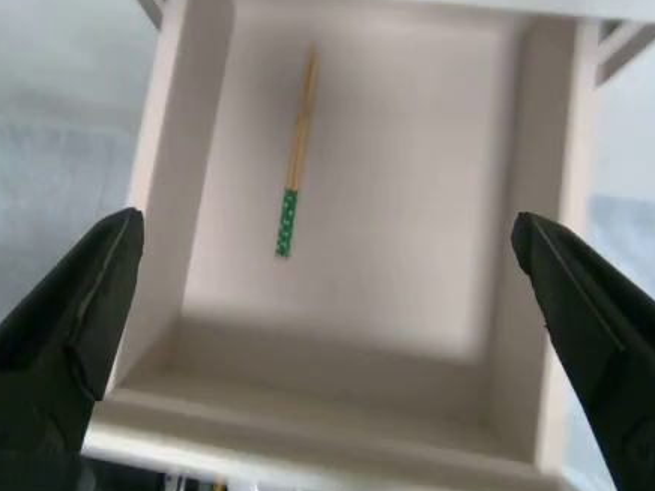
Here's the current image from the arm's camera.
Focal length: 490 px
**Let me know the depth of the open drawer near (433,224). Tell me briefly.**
Measured from the camera, the open drawer near (433,224) is 533 millimeters away.

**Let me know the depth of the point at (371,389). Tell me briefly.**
Measured from the camera, the point at (371,389) is 505 millimeters away.

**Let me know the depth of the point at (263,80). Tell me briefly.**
Measured from the camera, the point at (263,80) is 535 millimeters away.

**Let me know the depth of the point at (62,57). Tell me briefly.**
Measured from the camera, the point at (62,57) is 464 millimeters away.

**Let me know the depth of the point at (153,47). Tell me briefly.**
Measured from the camera, the point at (153,47) is 429 millimeters away.

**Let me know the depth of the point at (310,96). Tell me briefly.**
Measured from the camera, the point at (310,96) is 541 millimeters away.

